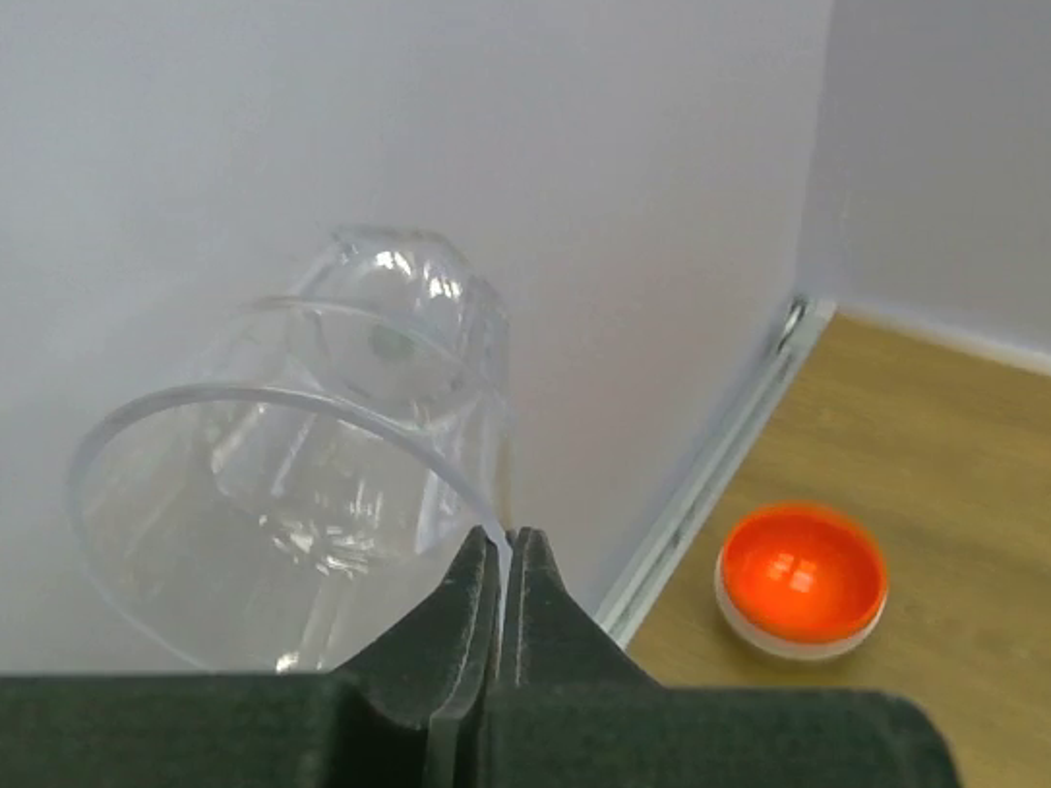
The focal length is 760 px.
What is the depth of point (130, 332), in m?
0.22
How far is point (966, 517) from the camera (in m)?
0.63
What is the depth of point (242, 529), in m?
0.13
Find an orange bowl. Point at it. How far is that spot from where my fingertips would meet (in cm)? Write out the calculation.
Where the fingertips would meet: pixel (510, 542), depth ≈ 14.9 cm
Orange bowl: pixel (802, 572), depth ≈ 55.7 cm
Forward = object depth − fingertip depth = 55.7 − 14.9 = 40.8 cm
Right of the fingertips ≈ 19.7 cm
Down from the fingertips ≈ 7.3 cm
Straight-line distance = √(forward² + right² + down²) = √(40.8² + 19.7² + 7.3²) = 45.9 cm
